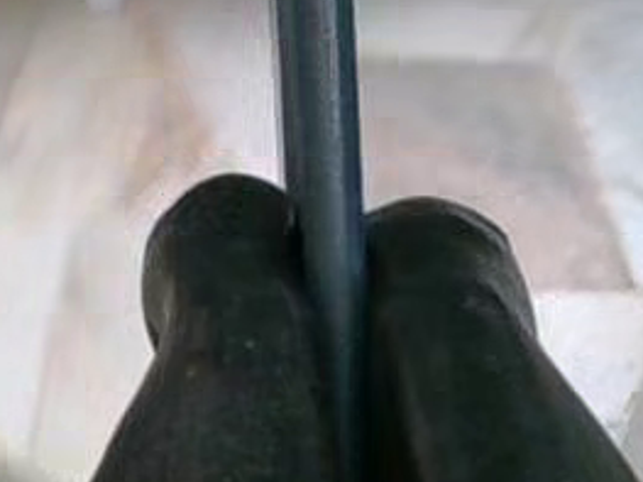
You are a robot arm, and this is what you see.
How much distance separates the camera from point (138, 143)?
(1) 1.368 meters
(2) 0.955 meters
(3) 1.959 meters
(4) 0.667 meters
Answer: 2
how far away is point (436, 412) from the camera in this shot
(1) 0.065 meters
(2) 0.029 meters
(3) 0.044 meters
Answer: 1
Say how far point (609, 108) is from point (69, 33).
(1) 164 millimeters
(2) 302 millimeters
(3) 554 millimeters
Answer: 3
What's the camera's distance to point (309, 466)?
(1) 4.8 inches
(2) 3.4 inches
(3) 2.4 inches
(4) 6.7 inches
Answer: 3
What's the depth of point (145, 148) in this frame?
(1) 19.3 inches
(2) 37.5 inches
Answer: 2
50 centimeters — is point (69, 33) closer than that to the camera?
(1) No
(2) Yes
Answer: 1
